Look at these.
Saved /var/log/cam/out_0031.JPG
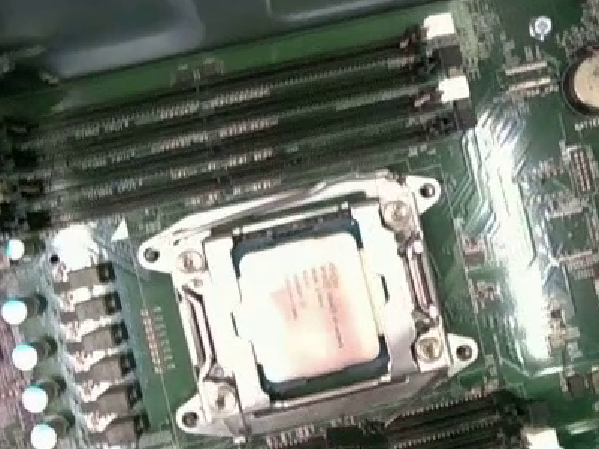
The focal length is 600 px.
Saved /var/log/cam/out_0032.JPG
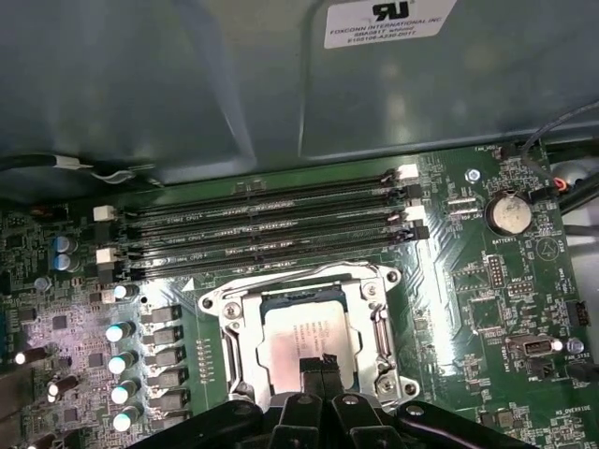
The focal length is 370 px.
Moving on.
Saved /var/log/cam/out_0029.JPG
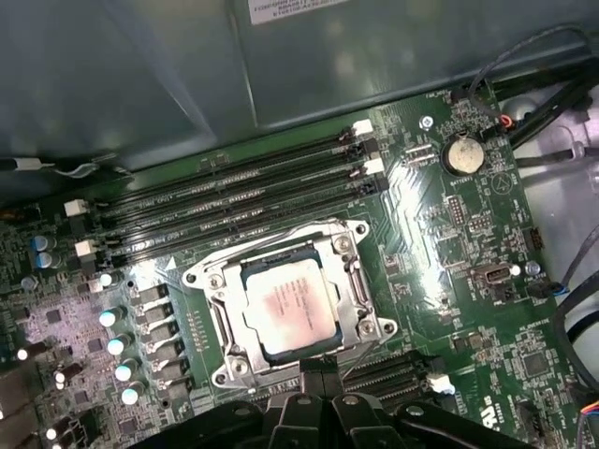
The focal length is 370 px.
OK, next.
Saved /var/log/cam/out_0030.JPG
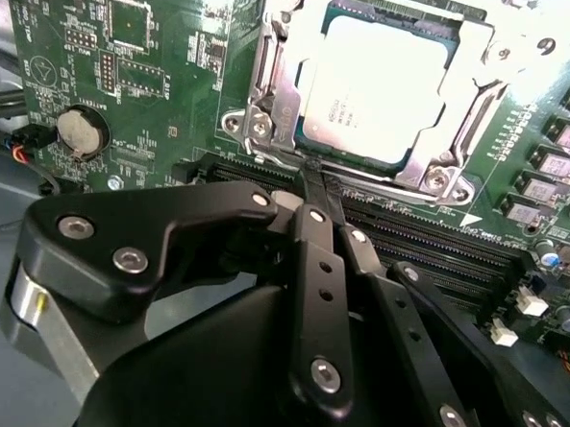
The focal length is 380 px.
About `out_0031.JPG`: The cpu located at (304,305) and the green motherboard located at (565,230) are 9.4cm apart.
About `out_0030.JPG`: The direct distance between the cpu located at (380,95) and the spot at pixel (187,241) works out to 8.1cm.
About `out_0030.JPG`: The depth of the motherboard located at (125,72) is 15.2cm.
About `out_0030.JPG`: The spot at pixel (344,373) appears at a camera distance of 6.5cm.
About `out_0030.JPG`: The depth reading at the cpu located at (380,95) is 12.8cm.
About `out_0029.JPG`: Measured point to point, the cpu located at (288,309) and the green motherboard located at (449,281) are 9.0cm apart.
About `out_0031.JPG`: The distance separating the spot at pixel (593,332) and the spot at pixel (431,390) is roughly 6.0cm.
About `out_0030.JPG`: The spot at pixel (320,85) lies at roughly 13.1cm from the camera.
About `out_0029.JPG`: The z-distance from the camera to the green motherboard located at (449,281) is 20.4cm.
